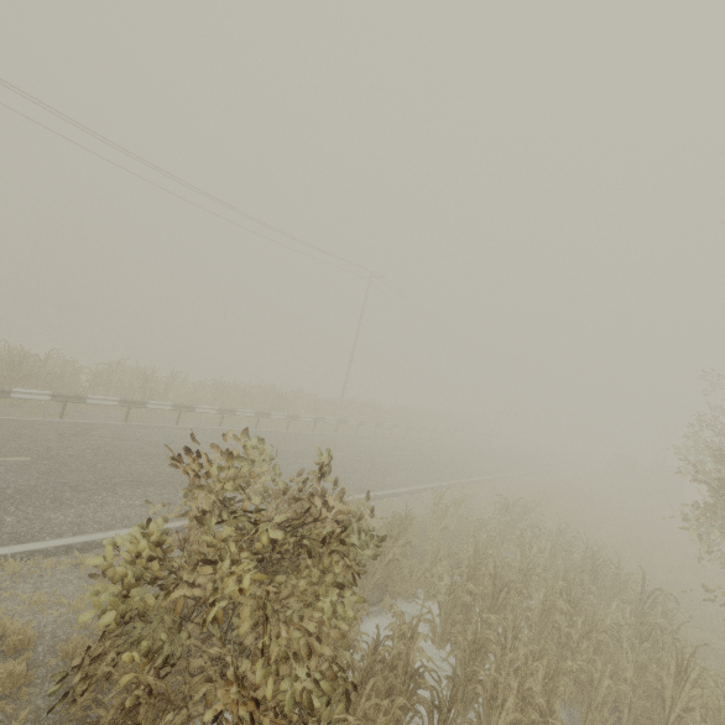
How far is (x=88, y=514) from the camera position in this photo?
813 centimetres

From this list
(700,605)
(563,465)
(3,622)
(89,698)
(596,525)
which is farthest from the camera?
(563,465)

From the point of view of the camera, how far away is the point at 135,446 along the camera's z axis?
1229cm

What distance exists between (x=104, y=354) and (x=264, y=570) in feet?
114

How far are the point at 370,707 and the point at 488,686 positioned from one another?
1.90 m

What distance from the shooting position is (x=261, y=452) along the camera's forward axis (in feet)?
16.1

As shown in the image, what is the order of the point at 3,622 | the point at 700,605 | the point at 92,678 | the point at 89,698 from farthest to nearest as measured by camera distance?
the point at 700,605 > the point at 3,622 > the point at 89,698 > the point at 92,678

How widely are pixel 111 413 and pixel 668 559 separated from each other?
23.3 m

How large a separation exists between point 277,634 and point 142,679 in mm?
1340

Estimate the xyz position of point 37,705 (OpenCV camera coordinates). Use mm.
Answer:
(-3685, 3905, 4552)

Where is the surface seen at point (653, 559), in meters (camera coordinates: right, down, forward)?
(11.64, 7.90, 15.73)

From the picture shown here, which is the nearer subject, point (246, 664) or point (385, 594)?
point (246, 664)

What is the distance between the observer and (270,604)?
173 inches

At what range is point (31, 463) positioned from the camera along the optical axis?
369 inches

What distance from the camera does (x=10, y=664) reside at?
459 centimetres

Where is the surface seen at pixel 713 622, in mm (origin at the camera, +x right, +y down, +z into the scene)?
(10028, 7458, 11250)

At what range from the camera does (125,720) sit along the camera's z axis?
12.6 feet

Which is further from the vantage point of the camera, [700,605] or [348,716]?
[700,605]

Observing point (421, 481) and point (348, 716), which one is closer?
point (348, 716)
